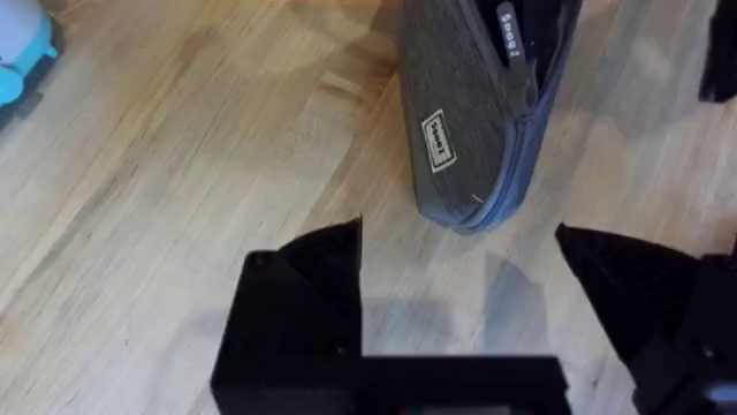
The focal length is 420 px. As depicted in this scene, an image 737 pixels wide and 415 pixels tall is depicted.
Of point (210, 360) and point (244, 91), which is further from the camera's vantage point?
point (244, 91)

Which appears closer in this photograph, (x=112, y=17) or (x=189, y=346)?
(x=189, y=346)

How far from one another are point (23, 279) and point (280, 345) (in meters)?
0.264

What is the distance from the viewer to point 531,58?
222 mm

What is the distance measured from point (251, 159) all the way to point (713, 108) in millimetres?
372

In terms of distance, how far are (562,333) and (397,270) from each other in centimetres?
12.2

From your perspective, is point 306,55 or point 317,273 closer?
point 317,273

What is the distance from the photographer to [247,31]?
0.333 metres

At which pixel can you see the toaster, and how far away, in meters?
[17,58], 0.285 meters

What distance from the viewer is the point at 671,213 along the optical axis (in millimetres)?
318

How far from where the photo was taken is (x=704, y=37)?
36.0cm

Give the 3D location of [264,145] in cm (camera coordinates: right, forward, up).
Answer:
(-7.5, 31.0, 4.9)

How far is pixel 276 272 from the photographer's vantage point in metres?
0.137

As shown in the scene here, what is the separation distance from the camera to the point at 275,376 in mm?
98

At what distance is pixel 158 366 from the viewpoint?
0.268 m

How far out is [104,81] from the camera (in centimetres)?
31.5

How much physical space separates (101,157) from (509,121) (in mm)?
276

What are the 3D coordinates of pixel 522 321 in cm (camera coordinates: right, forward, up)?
(10.9, 29.1, -7.6)
